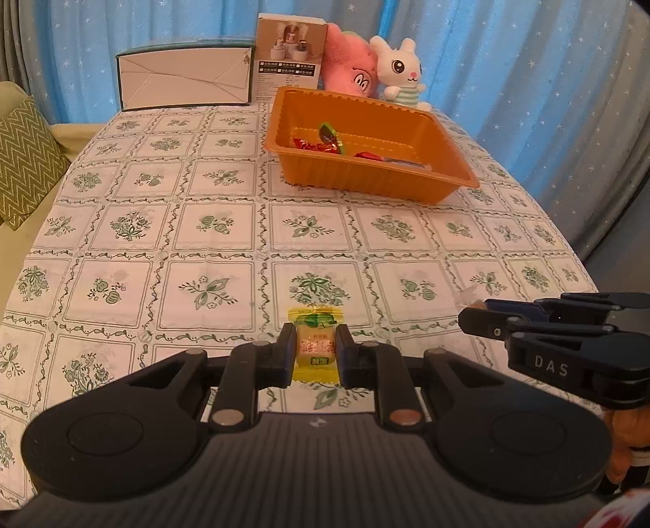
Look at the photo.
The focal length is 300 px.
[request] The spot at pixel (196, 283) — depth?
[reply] I'd estimate 26.1 cm.
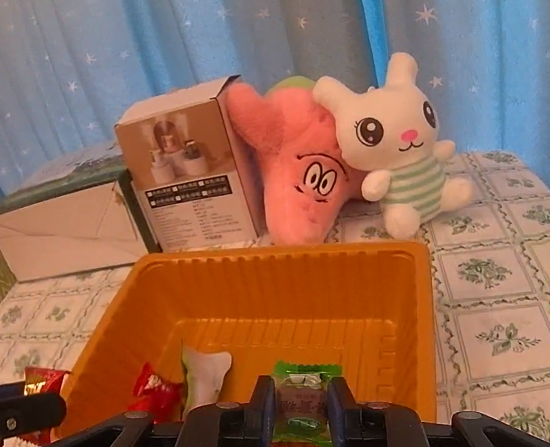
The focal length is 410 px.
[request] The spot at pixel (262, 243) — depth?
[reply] I'd estimate 50.9 cm.
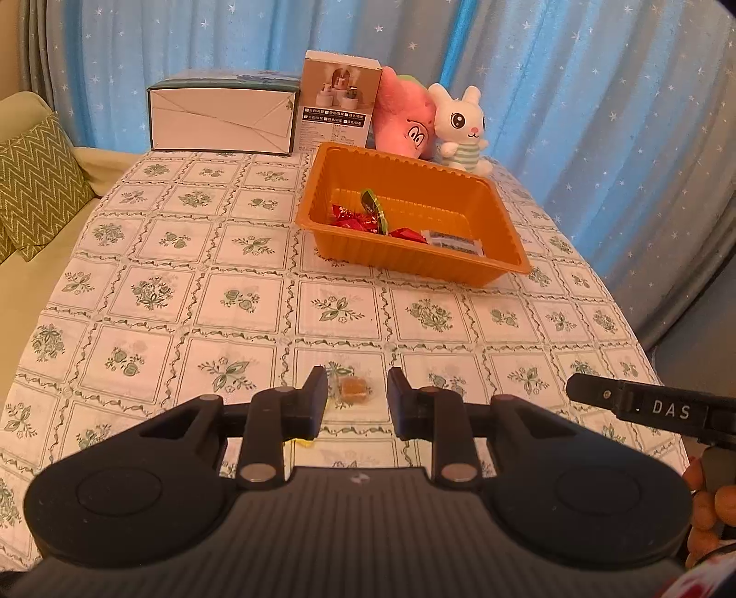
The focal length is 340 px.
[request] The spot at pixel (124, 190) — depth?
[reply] I'd estimate 42.8 cm.
